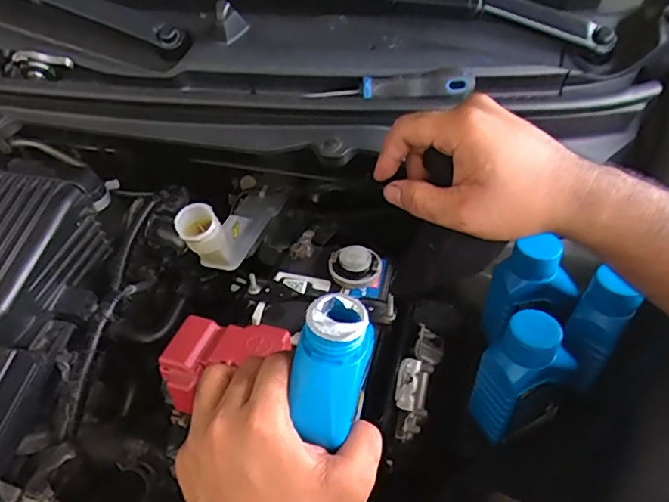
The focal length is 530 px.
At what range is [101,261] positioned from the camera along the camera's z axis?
621 mm

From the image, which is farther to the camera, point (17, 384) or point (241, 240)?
point (241, 240)

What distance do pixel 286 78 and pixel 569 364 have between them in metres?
0.349

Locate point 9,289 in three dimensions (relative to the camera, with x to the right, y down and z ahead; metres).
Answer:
(-0.310, 0.037, 0.507)

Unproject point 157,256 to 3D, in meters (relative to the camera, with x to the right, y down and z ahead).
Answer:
(-0.217, 0.007, 0.653)

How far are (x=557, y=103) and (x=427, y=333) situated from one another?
24.6 cm

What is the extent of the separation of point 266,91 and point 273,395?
31.3 centimetres

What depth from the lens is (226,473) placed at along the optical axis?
0.285 metres

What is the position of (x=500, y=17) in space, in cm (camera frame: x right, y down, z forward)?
(16.1, -22.6, 51.4)

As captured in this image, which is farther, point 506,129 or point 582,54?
point 582,54

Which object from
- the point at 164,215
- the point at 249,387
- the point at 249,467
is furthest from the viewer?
the point at 164,215

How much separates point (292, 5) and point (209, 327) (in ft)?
1.075

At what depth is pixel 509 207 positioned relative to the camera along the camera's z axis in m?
0.319

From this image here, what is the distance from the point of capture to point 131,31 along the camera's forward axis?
1.737ft

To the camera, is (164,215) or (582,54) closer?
(582,54)

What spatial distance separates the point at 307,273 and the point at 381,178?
206 mm

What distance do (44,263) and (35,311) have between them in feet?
0.164

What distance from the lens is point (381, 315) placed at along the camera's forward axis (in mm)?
519

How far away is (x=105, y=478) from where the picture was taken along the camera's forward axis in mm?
560

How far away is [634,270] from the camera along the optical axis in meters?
0.328

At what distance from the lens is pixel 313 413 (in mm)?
304

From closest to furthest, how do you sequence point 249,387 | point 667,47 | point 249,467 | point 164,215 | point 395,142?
point 249,467 < point 249,387 < point 395,142 < point 667,47 < point 164,215

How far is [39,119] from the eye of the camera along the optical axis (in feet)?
1.811
